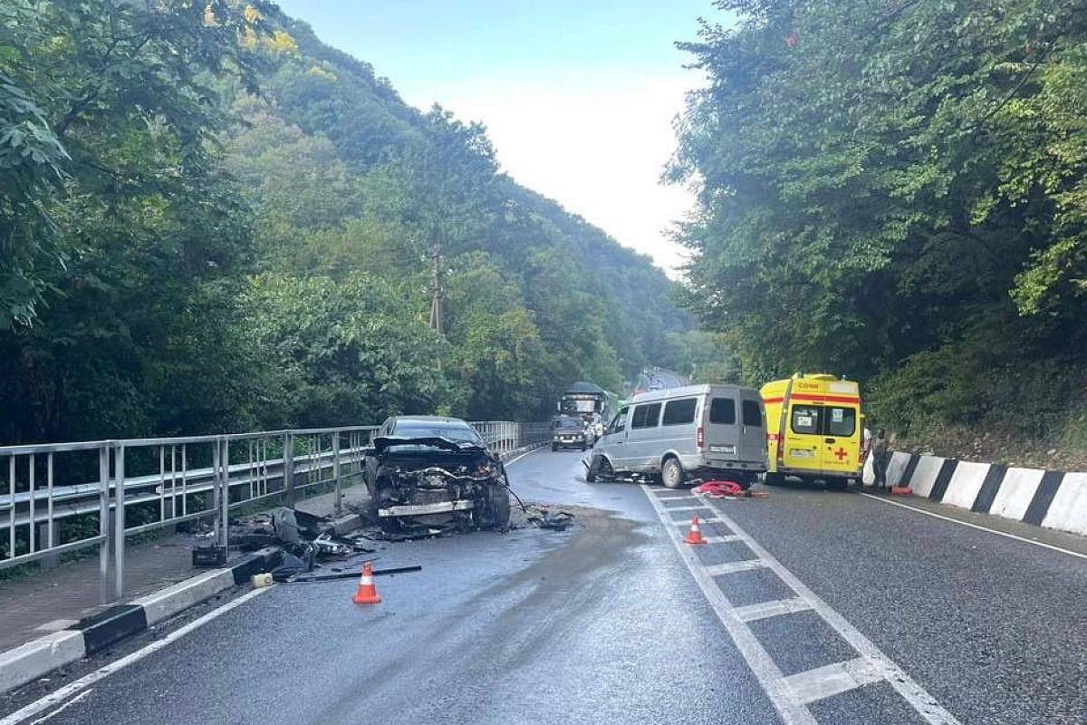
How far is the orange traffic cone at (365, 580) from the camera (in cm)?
813.3
